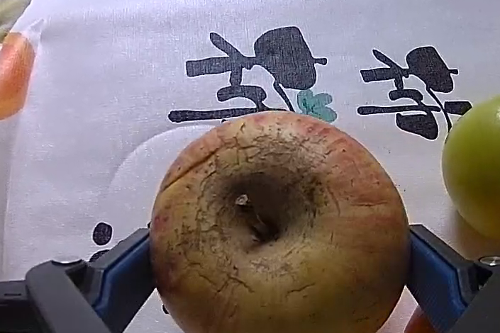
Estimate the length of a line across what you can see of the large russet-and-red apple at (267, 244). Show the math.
Physical span ≈ 6.5 cm
Edge pixels: (151, 244), (408, 244)
Apparent span = 408 − 151 = 257 px
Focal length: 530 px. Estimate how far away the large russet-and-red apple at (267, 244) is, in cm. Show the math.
Distance from the camera = focal length × physical span ÷ apparent span = 530 × 6.5 ÷ 257 = 13.4 cm
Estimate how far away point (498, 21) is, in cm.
26.7
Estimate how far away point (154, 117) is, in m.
0.222
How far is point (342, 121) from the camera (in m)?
0.225
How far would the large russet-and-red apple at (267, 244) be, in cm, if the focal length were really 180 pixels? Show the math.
Distance from the camera = focal length × physical span ÷ apparent span = 180 × 6.5 ÷ 257 = 4.6 cm
